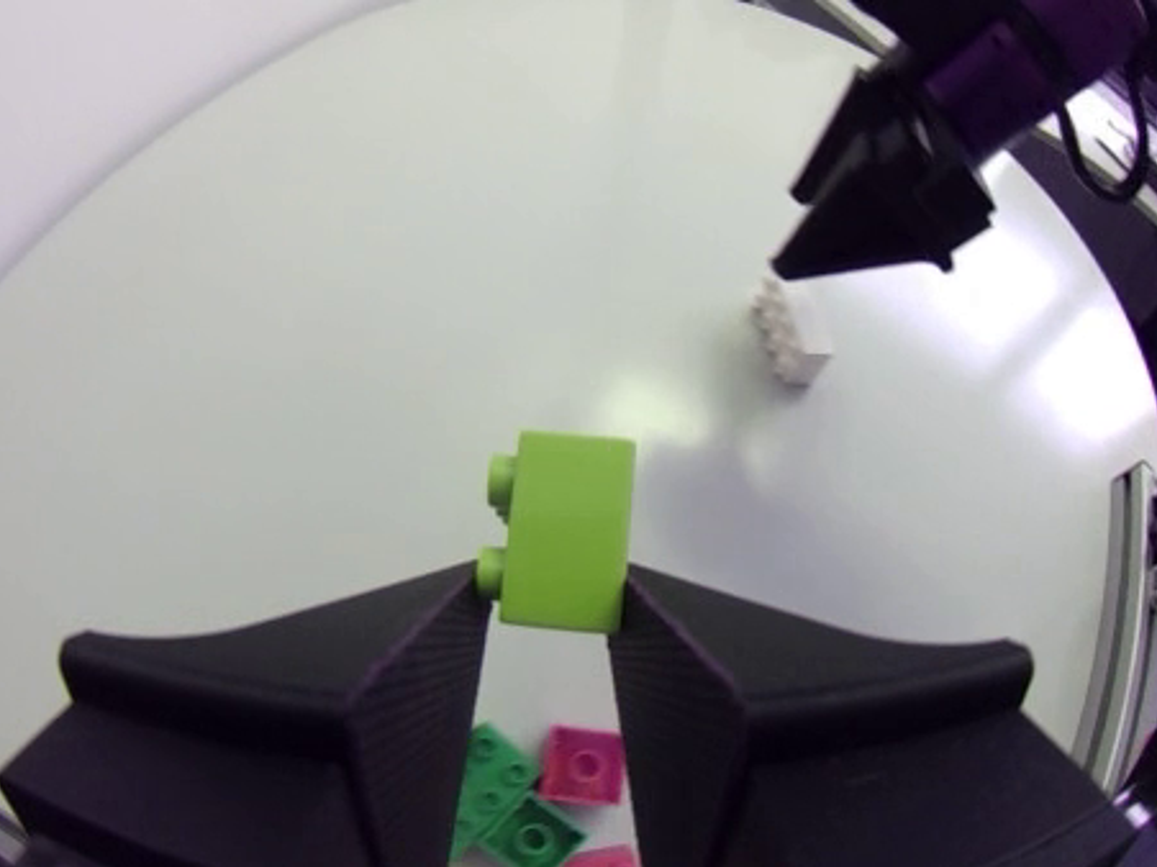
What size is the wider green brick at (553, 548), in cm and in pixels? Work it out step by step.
Actual size ≈ 3.4 cm
Edge pixels: (546, 627), (565, 435)
Size in the image = √((565 − 546)² + (627 − 435)²) = 193 px
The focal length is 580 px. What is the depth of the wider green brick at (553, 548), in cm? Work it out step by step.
Distance from the camera = focal length × actual size / size in the image = 580 × 3.4 / 193 = 10.2 cm
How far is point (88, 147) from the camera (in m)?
0.373
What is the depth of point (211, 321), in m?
0.317
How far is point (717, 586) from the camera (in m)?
0.255
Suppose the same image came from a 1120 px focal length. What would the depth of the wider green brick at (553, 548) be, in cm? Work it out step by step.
Distance from the camera = focal length × actual size / size in the image = 1120 × 3.4 / 193 = 19.7 cm
